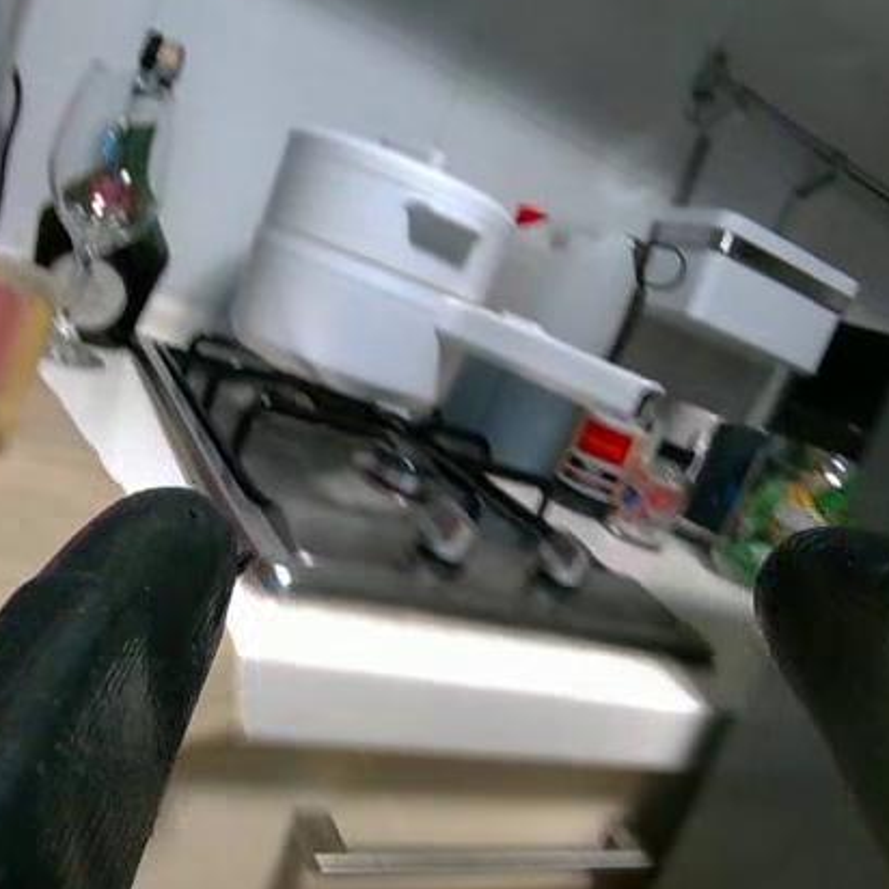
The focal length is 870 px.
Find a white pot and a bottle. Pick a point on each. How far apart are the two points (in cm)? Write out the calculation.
White pot: pixel (383, 203), depth: about 60.8 cm
Bottle: pixel (128, 272), depth: about 65.8 cm
Difference in the image plane: about 20.0 cm
Depth difference = 65.8 - 60.8 = 5.0 cm
Total distance = sqrt(difference in the image plane^2 + depth difference^2) = sqrt(20.0^2 + 5.0^2) = 20.6 cm
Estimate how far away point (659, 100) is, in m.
0.942
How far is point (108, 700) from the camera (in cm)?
6.6
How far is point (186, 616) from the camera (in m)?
0.084
